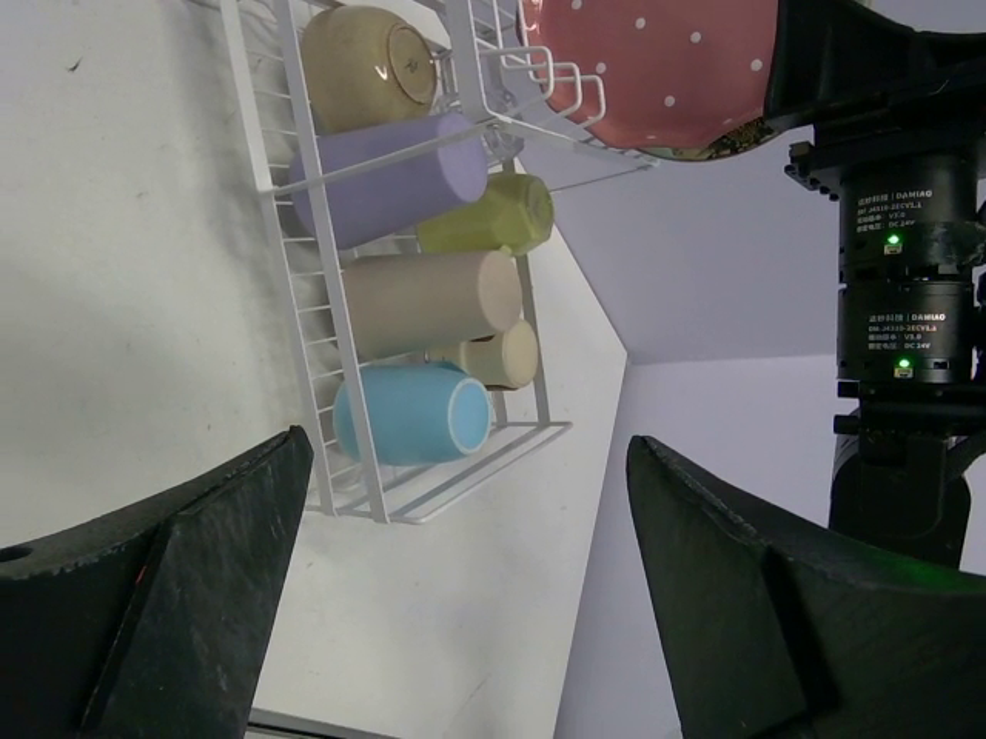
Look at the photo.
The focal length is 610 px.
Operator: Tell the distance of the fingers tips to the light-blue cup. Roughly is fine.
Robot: 11 inches
